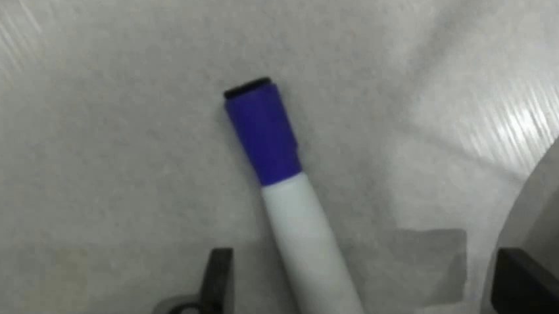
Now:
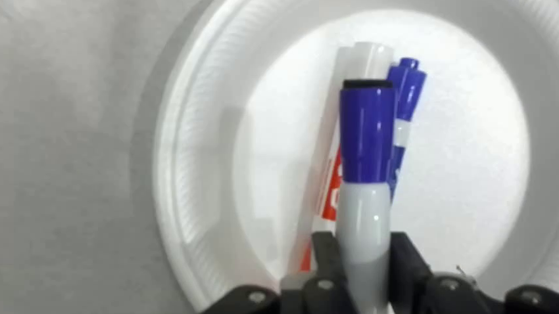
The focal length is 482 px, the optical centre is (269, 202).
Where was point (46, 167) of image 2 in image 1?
[416, 162]
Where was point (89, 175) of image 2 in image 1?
[462, 191]
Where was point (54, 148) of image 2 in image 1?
[439, 142]
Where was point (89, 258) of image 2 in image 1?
[410, 291]
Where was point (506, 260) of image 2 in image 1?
out of view
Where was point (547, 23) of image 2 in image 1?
out of view
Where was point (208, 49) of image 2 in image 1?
out of view
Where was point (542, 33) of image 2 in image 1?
out of view
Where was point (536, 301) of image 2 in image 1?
on the gripper
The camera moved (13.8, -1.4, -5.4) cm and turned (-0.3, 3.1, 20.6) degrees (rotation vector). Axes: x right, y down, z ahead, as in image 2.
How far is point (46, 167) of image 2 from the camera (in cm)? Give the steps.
Same point in image 1: (416, 162)
Lens distortion: small
Corrected for the turn = (416, 162) rotated by (0.3, -3.1, -20.6) degrees = (365, 116)
Parallax in x = 365 − 46 = 319 px
Pixels from centre = 365 − 269 = 96 px
Depth = (focal length × move right − pixels from centre × move ahead) ÷ parallax = (482 × 13.8 − 96 × (-5.4)) ÷ 319 = (6651.6 − (-518.4)) ÷ 319 = 7170 ÷ 319 = 22.5 cm
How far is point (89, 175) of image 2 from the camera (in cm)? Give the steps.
Same point in image 1: (462, 191)
Lens distortion: small
Corrected for the turn = (462, 191) rotated by (0.3, -3.1, -20.6) degrees = (417, 127)
Parallax in x = 417 − 89 = 328 px
Pixels from centre = 417 − 269 = 148 px
Depth = (focal length × move right − pixels from centre × move ahead) ÷ parallax = (482 × 13.8 − 148 × (-5.4)) ÷ 328 = (6651.6 − (-799.2)) ÷ 328 = 7450.8 ÷ 328 = 22.7 cm
